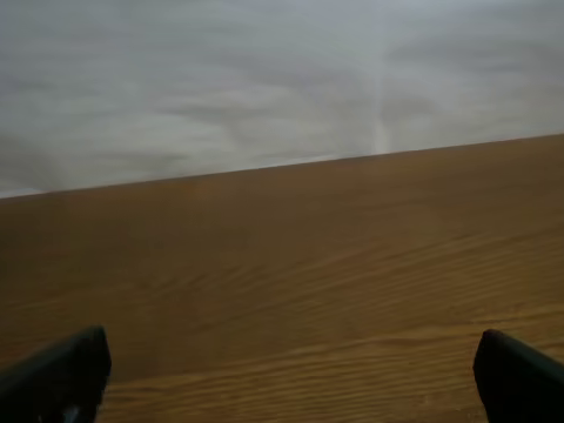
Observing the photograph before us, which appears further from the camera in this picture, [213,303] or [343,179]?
[343,179]

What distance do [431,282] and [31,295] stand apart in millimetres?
408

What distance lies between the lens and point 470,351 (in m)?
0.30

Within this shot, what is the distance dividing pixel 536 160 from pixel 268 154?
43.1 cm

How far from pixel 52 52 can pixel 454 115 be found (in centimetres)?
62.8

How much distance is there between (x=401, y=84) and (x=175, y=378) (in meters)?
0.54

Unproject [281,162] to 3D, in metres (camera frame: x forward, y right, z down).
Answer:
(0.649, -0.001, -0.083)

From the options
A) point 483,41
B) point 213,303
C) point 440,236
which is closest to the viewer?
point 213,303

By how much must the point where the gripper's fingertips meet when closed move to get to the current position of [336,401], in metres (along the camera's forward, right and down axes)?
(0.172, 0.037, 0.099)

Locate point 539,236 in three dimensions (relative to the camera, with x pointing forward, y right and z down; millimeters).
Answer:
(423, 292, 29)

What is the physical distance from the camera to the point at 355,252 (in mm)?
422

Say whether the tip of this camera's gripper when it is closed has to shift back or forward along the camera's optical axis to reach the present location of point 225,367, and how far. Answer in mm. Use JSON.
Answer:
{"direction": "forward", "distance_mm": 205}

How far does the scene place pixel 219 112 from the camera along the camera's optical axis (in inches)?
23.44

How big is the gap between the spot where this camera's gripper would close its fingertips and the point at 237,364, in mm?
227

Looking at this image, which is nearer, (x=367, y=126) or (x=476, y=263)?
(x=476, y=263)

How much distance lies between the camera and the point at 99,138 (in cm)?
58.9

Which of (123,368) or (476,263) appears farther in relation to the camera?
(476,263)

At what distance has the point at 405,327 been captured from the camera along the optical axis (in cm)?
32.3

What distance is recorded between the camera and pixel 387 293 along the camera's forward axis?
36.2 centimetres

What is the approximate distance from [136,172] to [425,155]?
48.4 centimetres

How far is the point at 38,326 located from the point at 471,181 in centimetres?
56.3

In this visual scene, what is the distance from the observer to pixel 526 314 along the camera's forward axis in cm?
32.5

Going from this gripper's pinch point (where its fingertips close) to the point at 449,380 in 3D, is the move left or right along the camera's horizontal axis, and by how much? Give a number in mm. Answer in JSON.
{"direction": "right", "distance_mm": 121}

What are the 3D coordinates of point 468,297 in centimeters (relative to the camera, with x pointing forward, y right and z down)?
(34.8, 17.2, 8.0)

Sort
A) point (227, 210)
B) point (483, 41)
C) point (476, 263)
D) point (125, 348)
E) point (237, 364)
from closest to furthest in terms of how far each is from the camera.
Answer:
point (237, 364)
point (125, 348)
point (476, 263)
point (227, 210)
point (483, 41)

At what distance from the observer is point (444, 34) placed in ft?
1.91

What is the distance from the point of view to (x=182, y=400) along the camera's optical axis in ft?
0.92
